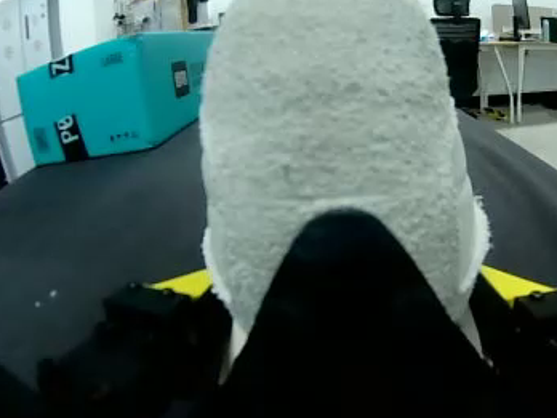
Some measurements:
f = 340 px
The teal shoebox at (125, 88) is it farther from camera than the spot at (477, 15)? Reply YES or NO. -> NO
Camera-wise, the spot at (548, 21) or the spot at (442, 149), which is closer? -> the spot at (442, 149)
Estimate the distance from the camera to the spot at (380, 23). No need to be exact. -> ~2 in
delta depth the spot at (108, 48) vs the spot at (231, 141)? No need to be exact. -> ~12 in
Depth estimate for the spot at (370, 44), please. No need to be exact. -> ~2 in
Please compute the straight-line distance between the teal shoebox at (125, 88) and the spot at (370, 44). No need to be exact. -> ~17 in
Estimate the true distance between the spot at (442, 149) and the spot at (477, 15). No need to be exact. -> ~141 in
